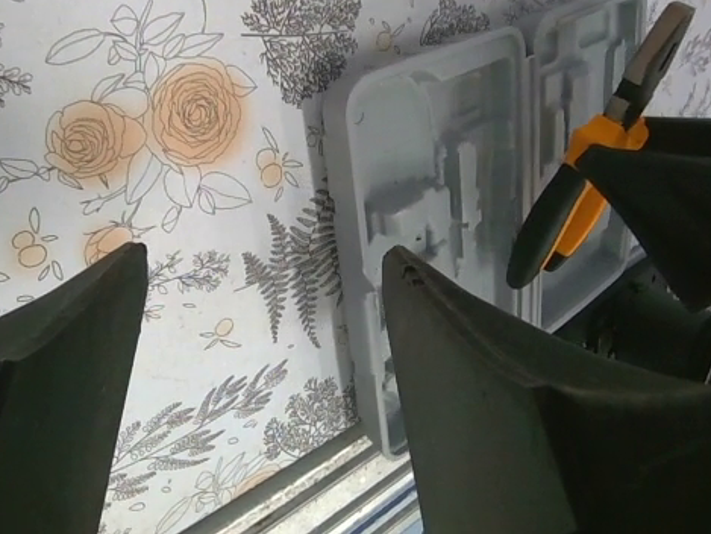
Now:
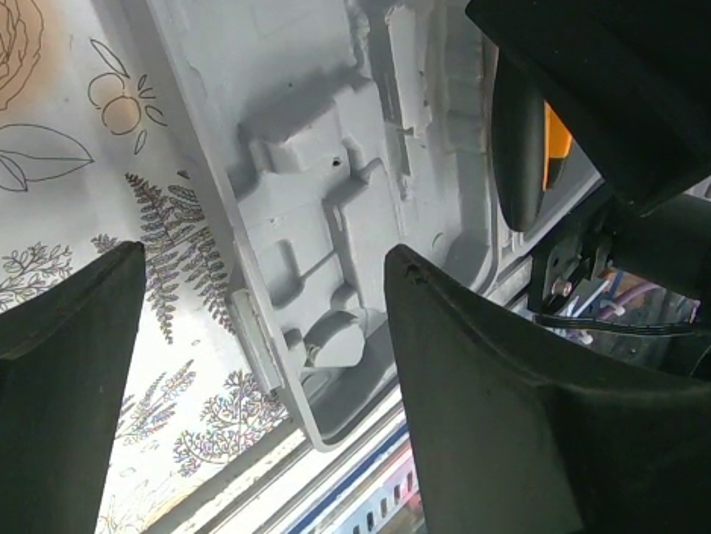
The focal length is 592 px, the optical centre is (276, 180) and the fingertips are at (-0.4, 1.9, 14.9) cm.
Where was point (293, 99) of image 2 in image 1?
[397, 191]
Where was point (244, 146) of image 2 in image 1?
[368, 215]
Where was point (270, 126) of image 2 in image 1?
[385, 205]
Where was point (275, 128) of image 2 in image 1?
[388, 206]
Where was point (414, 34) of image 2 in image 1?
[475, 162]
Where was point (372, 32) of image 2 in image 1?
[448, 157]
